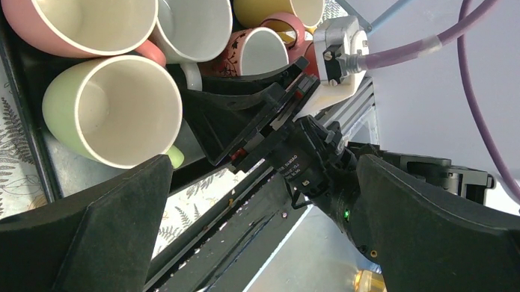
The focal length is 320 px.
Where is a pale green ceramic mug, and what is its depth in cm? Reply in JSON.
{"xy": [111, 101], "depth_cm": 29.5}
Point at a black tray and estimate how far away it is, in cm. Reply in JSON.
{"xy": [32, 67], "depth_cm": 26.2}
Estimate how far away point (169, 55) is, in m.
0.277
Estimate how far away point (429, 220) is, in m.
0.084
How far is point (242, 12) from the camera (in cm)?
42.3
